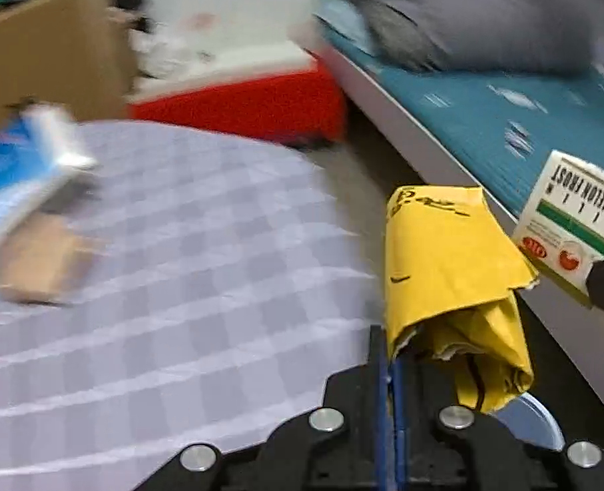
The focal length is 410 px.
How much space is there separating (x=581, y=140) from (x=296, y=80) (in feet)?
3.19

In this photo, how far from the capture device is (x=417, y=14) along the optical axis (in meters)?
1.07

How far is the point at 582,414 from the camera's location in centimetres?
74.4

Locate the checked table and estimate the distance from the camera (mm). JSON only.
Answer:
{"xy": [127, 322], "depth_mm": 202}

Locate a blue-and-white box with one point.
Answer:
(13, 182)

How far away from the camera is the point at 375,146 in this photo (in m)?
1.65

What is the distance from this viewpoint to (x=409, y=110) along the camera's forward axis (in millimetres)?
1010

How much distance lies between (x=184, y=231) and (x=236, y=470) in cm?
19.3

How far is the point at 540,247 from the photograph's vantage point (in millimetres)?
140

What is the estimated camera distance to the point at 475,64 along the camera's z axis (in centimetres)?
112.8

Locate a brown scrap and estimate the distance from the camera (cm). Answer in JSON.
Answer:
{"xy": [40, 265], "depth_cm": 21.2}

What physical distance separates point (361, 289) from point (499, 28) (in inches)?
49.32

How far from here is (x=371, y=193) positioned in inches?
55.71

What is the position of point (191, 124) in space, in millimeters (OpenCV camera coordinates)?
(-407, -421, 1383)

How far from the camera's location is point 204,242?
24.1 centimetres

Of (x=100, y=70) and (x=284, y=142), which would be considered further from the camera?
(x=284, y=142)

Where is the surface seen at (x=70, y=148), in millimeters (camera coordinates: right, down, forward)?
(-191, -74, 286)

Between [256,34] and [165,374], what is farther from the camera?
[256,34]

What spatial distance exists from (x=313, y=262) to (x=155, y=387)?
0.11 meters

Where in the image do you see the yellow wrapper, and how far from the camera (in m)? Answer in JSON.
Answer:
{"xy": [451, 284], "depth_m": 0.102}

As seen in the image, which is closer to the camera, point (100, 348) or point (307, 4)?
point (100, 348)
